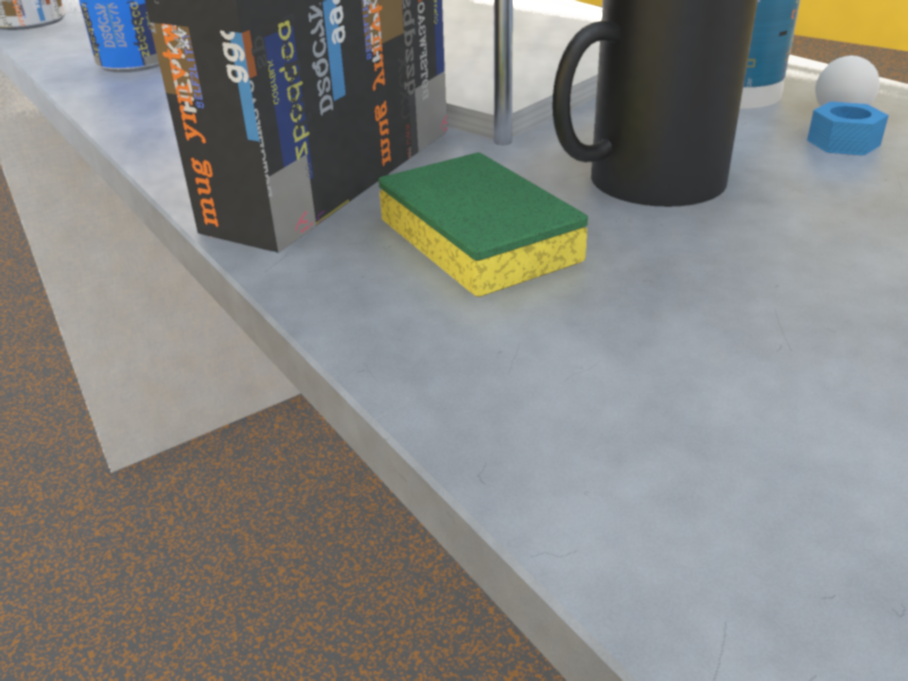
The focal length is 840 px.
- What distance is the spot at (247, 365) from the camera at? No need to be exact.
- 1439 mm
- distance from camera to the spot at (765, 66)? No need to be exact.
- 585 mm
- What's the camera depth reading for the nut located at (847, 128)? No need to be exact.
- 517 mm
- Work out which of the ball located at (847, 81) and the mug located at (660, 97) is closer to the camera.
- the mug
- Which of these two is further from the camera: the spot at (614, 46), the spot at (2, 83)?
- the spot at (2, 83)
